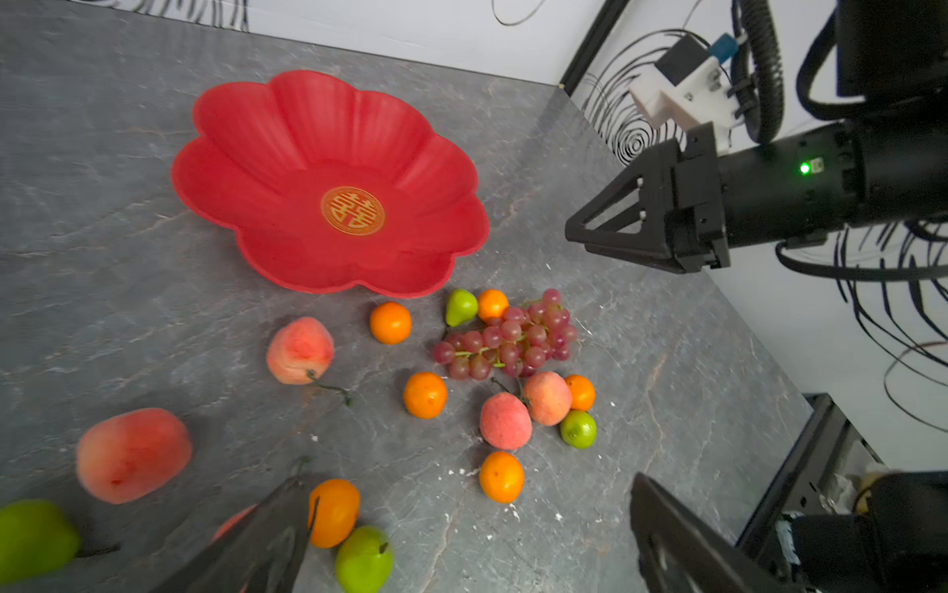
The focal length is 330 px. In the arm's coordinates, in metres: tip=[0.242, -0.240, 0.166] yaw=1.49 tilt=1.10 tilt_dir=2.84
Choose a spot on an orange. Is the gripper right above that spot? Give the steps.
Orange: at (501, 470)
Spot straight below the gripper: (371, 520)
Offset right in the picture ≈ 0.083 m
Offset up in the picture ≈ 0.027 m
Picture right, in the arm's axes = (cos(yaw), sin(yaw)) = (cos(1.49), sin(1.49)) = (0.081, 0.997)
Picture up, in the arm's axes = (-sin(yaw), cos(yaw)) = (-0.997, 0.081)
Move = offset right · picture right + offset up · picture up = 0.083 · (0.081, 0.997) + 0.027 · (-0.997, 0.081) = (-0.020, 0.085) m
Goal = tip + move = (0.242, -0.240) + (-0.020, 0.085) = (0.222, -0.155) m
Length of the move = √((-0.020)² + 0.085²) = 0.087 m
Lined up (within 0.02 m)? 0.087 ≥ 0.02, so no
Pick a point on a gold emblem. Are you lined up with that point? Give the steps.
Gold emblem: at (353, 211)
Spot straight below the gripper: (371, 520)
Offset right in the picture ≈ -0.055 m
Offset up in the picture ≈ 0.245 m
Picture right, in the arm's axes = (cos(yaw), sin(yaw)) = (cos(1.49), sin(1.49)) = (0.081, 0.997)
Picture up, in the arm's axes = (-sin(yaw), cos(yaw)) = (-0.997, 0.081)
Move = offset right · picture right + offset up · picture up = -0.055 · (0.081, 0.997) + 0.245 · (-0.997, 0.081) = (-0.249, -0.035) m
Goal = tip + move = (0.242, -0.240) + (-0.249, -0.035) = (-0.007, -0.275) m
Length of the move = √((-0.249)² + (-0.035)²) = 0.251 m
Lined up (within 0.02 m)? 0.251 ≥ 0.02, so no
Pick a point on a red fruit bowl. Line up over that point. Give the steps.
Red fruit bowl: at (317, 165)
Spot straight below the gripper: (371, 520)
Offset right in the picture ≈ -0.099 m
Offset up in the picture ≈ 0.291 m
Picture right, in the arm's axes = (cos(yaw), sin(yaw)) = (cos(1.49), sin(1.49)) = (0.081, 0.997)
Picture up, in the arm's axes = (-sin(yaw), cos(yaw)) = (-0.997, 0.081)
Move = offset right · picture right + offset up · picture up = -0.099 · (0.081, 0.997) + 0.291 · (-0.997, 0.081) = (-0.298, -0.075) m
Goal = tip + move = (0.242, -0.240) + (-0.298, -0.075) = (-0.056, -0.315) m
Length of the move = √((-0.298)² + (-0.075)²) = 0.307 m
Lined up to begin with (within 0.02 m)? 0.307 ≥ 0.02, so no
